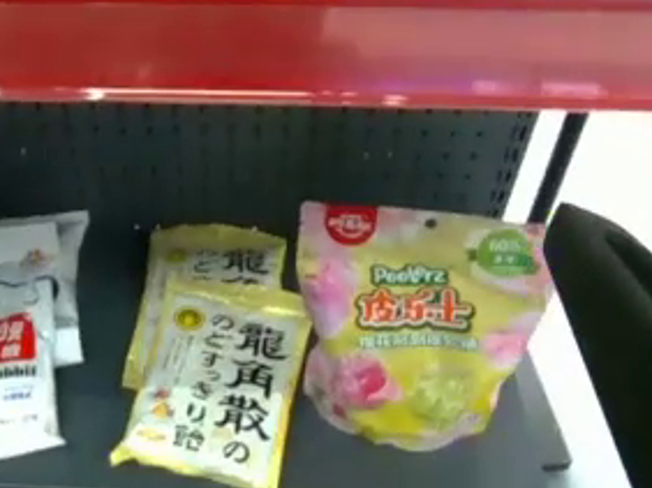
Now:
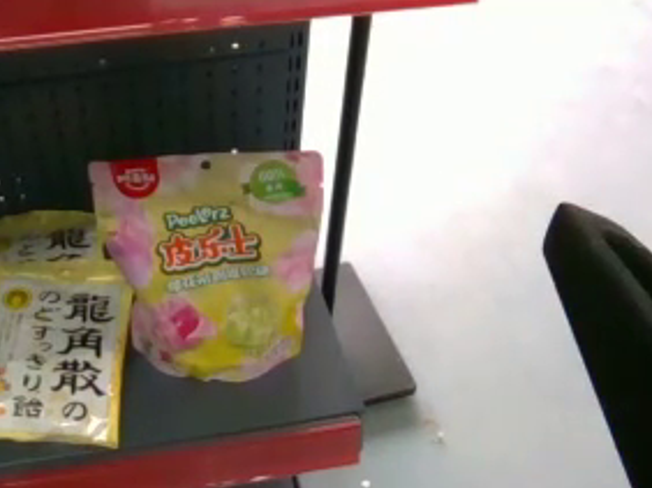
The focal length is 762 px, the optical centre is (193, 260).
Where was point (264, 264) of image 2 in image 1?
[473, 337]
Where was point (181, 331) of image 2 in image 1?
[364, 389]
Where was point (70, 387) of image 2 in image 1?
[234, 425]
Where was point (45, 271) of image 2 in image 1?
[220, 293]
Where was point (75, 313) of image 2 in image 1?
[246, 344]
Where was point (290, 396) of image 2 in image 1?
[469, 481]
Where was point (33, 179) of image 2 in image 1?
[220, 191]
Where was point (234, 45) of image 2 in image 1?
hidden
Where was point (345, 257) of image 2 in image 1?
hidden
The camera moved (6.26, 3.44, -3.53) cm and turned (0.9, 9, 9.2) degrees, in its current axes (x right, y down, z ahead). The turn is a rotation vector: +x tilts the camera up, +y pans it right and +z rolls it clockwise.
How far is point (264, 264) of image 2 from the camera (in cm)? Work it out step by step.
Match in image 1: (473, 337)
Lens distortion: small
Without the rotation = (473, 337) rotated by (-0.9, -9, -9.2) degrees = (353, 311)
Shift in x = 353 - 264 = 89 px
Pixels from centre = 353 - 193 = 160 px
Depth = (focal length * move right - pixels from centre * move ahead) / shift = (762 * 6.26 - 160 * (-3.53)) / 89 = (4770.12 - (-564.8)) / 89 = 5334.92 / 89 = 59.9 cm
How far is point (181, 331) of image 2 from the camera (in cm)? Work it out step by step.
Match in image 1: (364, 389)
Lens distortion: small
Without the rotation = (364, 389) rotated by (-0.9, -9, -9.2) degrees = (261, 379)
Shift in x = 261 - 181 = 80 px
Pixels from centre = 261 - 193 = 68 px
Depth = (focal length * move right - pixels from centre * move ahead) / shift = (762 * 6.26 - 68 * (-3.53)) / 80 = (4770.12 - (-240.04)) / 80 = 5010.16 / 80 = 62.6 cm
